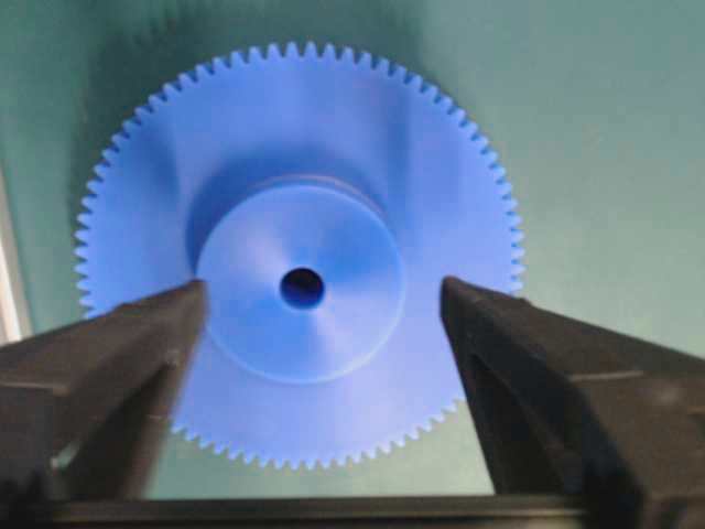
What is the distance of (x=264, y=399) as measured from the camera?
0.690 feet

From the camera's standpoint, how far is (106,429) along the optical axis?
0.437ft

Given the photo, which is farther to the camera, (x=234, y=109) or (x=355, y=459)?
(x=355, y=459)

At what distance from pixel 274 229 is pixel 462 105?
0.07 m

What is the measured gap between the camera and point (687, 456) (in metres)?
0.09

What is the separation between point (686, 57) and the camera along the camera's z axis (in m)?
0.20

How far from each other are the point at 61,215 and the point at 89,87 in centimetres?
3.9

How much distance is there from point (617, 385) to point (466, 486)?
157mm

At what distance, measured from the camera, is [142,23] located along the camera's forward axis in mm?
191

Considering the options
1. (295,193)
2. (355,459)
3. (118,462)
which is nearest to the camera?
(118,462)

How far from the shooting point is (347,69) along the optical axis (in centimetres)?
18.6

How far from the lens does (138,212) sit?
19.4 cm

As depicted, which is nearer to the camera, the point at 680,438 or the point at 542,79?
the point at 680,438

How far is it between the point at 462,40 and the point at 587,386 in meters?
0.13

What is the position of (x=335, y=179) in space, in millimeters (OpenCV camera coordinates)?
(-1, -22, 192)

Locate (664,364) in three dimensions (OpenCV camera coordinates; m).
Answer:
(0.047, 0.015, 0.100)

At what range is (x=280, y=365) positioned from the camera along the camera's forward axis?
0.20 meters

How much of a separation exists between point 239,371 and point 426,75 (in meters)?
0.10

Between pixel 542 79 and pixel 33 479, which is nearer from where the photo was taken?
pixel 33 479

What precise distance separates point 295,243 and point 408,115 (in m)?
0.05

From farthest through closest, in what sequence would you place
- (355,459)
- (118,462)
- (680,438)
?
(355,459) > (118,462) > (680,438)

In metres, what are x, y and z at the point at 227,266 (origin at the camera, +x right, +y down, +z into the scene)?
(-0.031, 0.002, 0.191)

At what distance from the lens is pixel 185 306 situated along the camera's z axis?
0.15m
